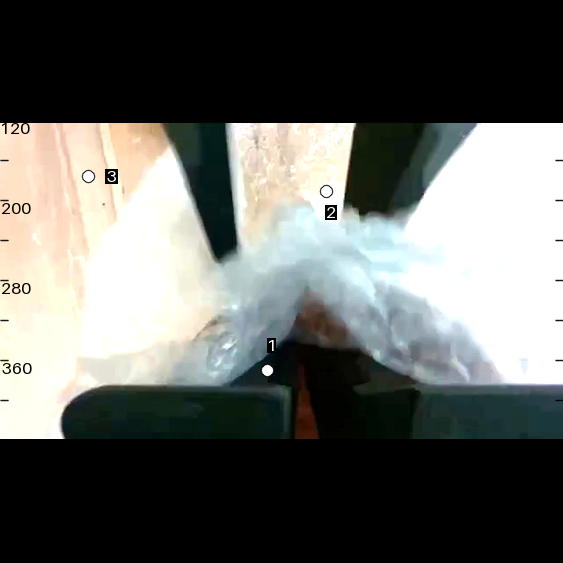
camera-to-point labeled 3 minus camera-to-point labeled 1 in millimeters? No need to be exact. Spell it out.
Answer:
Ninety-two millimetres.
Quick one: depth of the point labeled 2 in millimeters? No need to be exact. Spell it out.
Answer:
One hundred sixty-five millimetres.
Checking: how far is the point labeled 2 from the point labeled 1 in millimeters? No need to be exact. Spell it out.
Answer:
One hundred twenty-eight millimetres.
